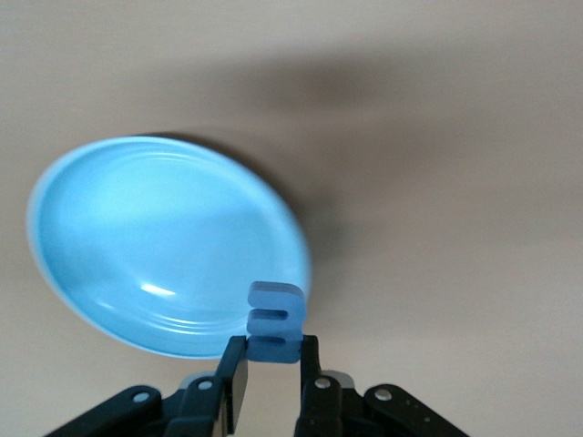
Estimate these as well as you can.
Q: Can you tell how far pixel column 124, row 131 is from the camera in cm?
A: ~23.1 centimeters
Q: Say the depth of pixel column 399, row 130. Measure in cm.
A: ~22.2 centimeters
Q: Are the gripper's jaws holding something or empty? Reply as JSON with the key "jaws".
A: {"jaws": "holding something"}
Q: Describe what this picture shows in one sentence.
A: A black two-fingered gripper holds a small blue piece with slots in it, next to a shiny light blue plate on a plain pale surface.
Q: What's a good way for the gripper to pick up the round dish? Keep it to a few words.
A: Pinch it by the rim.
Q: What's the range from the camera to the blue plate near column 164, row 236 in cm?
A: ~26.3 centimeters
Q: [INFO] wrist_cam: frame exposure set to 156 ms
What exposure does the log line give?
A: The log gives an exposure of 156 ms.
